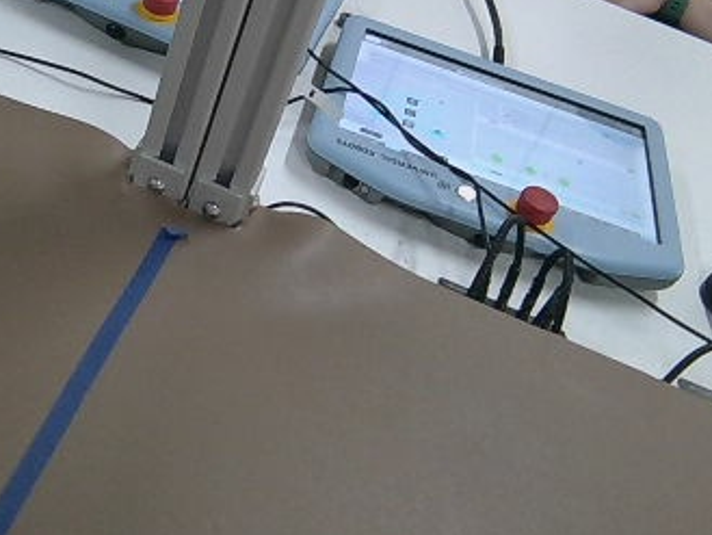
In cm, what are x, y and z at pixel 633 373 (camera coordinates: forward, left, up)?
(56.7, -14.8, -5.6)

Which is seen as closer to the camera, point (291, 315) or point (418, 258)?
point (291, 315)

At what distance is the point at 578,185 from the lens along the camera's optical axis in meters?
0.818

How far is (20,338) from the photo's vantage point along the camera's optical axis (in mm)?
440

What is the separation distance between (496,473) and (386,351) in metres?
0.078

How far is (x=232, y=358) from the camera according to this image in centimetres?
47.5

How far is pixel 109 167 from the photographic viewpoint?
53.2 cm

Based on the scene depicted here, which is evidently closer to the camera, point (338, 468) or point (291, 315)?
point (338, 468)

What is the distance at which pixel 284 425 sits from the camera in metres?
0.460

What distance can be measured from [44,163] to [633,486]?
0.338m

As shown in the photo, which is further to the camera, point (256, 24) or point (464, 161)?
point (464, 161)

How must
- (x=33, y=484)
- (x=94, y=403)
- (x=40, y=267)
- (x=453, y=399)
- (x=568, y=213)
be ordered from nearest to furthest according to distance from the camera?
(x=33, y=484)
(x=94, y=403)
(x=40, y=267)
(x=453, y=399)
(x=568, y=213)

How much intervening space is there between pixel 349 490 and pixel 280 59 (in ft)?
0.646

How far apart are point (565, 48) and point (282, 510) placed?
738mm

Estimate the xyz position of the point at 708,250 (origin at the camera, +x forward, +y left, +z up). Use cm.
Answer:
(87.0, -29.1, 1.6)

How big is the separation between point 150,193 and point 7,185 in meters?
0.075

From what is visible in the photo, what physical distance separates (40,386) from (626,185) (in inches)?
21.95

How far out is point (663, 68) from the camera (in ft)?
3.555

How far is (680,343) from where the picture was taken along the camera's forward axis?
767 millimetres

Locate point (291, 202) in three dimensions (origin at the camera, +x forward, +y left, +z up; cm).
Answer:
(71.8, 4.7, 4.7)

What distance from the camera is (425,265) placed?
73.6cm

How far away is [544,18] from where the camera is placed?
1078mm

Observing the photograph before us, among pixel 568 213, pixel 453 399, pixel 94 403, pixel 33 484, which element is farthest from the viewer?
pixel 568 213
